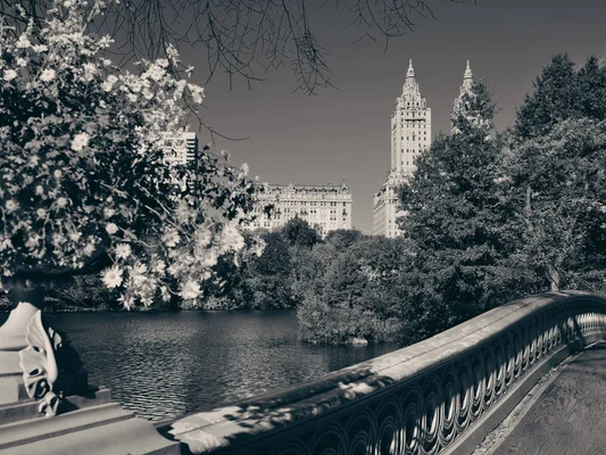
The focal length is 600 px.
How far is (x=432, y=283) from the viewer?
3206cm

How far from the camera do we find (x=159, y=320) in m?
64.8

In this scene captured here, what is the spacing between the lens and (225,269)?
213 cm

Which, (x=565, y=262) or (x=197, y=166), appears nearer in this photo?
(x=197, y=166)

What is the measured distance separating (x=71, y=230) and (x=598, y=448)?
4.46 meters

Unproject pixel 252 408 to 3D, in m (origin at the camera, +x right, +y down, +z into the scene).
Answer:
(-0.20, 0.74, 2.47)

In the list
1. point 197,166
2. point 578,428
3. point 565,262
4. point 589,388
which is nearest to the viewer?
point 197,166

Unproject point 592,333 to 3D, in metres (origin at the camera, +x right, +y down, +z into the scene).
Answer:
(5.78, 2.12, 12.03)

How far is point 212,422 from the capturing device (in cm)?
222

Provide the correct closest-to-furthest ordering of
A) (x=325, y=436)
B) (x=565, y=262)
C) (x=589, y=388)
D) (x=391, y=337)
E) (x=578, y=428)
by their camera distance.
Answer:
1. (x=325, y=436)
2. (x=578, y=428)
3. (x=589, y=388)
4. (x=565, y=262)
5. (x=391, y=337)

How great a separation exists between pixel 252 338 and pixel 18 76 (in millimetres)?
48070

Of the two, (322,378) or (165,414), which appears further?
(165,414)

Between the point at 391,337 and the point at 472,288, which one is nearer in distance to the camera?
the point at 472,288

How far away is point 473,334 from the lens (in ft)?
15.8

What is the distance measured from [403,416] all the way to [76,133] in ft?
8.44

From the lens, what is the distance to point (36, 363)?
166 cm

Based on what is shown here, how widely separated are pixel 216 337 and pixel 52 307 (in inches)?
913

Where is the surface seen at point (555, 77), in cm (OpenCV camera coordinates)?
(1812, -1073, 4330)

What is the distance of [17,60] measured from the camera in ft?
6.24

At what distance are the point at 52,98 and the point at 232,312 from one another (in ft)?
258

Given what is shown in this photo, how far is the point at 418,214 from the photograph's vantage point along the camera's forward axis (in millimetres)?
32744

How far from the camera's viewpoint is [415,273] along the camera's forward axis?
107 ft

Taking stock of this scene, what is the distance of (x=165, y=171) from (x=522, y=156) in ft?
103
